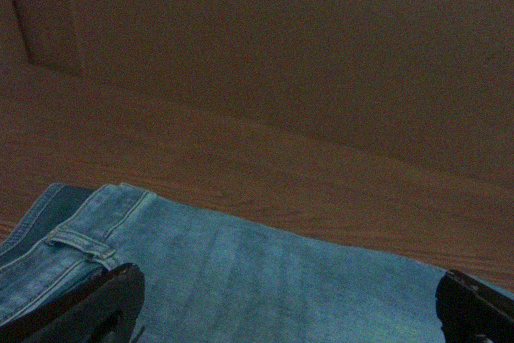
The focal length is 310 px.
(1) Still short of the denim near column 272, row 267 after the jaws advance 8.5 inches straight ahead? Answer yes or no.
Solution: no
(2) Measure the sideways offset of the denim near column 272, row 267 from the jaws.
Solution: About 0.7 inches to the left, I think.
